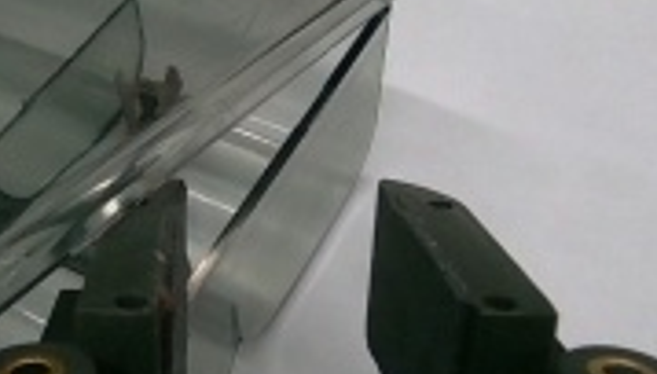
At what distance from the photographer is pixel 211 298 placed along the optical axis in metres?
0.115

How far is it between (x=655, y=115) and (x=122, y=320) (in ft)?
0.506

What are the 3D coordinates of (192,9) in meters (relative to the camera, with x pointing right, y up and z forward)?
(-0.030, 0.039, 0.174)

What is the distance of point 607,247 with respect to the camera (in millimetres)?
171

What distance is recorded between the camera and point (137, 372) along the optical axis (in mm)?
75

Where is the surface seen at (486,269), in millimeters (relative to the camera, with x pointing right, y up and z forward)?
(15, -8, 83)

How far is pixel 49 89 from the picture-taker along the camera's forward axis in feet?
0.531

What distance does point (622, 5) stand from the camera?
216 millimetres

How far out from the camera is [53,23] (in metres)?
0.202

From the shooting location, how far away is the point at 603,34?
0.688 ft

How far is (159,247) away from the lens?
0.286 feet

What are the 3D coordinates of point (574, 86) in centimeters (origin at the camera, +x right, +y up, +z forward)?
(5.7, 2.3, 19.8)

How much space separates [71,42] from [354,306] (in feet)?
0.339

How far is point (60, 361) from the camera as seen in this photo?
0.229 feet
